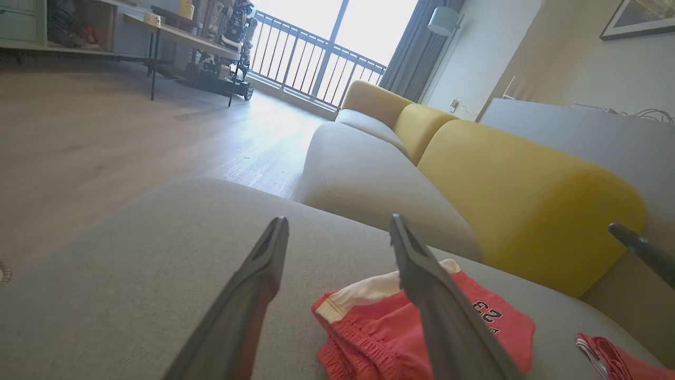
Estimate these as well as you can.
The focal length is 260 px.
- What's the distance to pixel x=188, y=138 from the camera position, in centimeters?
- 144.4 cm
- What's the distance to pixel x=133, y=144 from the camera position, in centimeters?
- 117.0 cm
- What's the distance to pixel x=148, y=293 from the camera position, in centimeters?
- 23.2 cm
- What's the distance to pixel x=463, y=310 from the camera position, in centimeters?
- 6.2 cm
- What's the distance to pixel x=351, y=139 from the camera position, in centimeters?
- 130.1 cm
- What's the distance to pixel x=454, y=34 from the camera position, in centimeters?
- 306.9 cm
